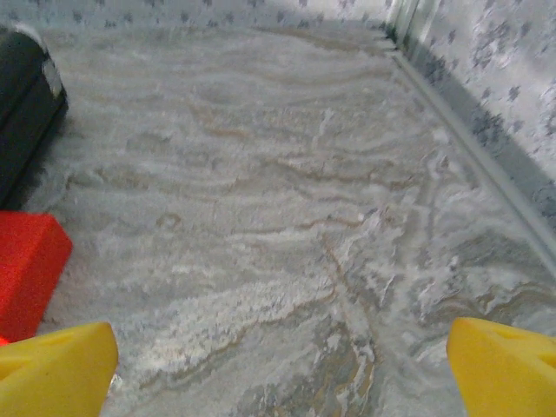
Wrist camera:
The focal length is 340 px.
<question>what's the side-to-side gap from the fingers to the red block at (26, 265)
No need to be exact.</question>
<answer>Left by 12 cm.</answer>
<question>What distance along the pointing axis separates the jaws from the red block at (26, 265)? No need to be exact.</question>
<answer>Approximately 6 cm.</answer>
